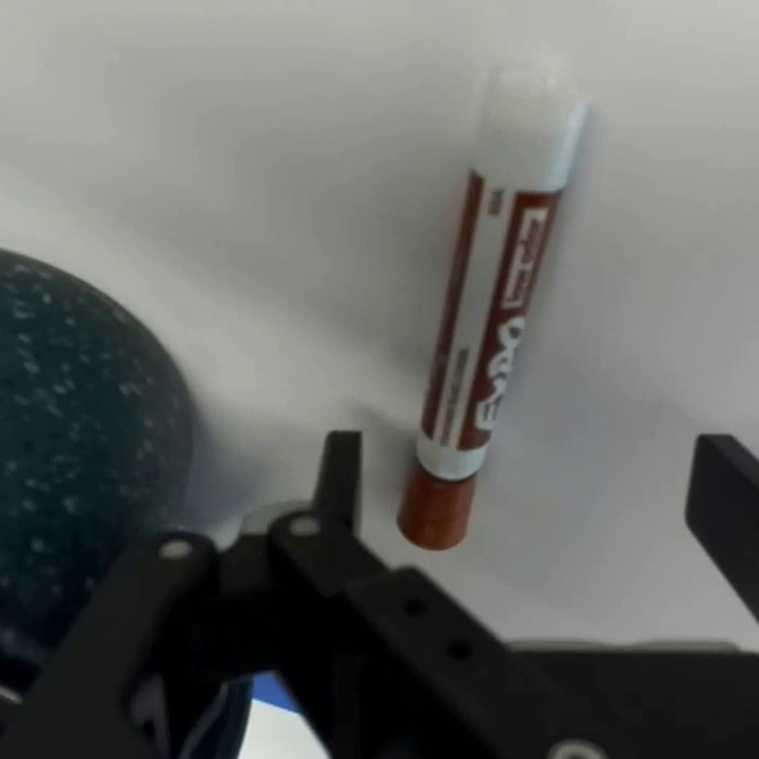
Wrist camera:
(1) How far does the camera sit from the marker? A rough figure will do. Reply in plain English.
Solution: Roughly 14 cm from the viewpoint.
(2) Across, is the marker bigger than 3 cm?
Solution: no
